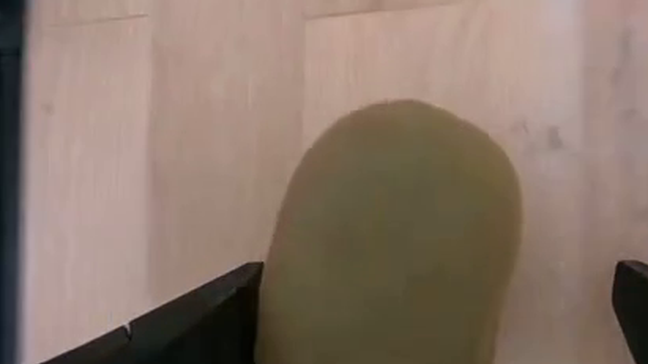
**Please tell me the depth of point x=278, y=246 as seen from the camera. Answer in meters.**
0.094 m

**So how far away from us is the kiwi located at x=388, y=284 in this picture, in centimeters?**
8.5 cm

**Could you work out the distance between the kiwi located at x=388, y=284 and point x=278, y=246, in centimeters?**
2.2 cm

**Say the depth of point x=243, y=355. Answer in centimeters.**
9.4 cm

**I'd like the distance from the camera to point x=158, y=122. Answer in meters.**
0.154 m

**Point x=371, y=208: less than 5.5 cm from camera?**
No

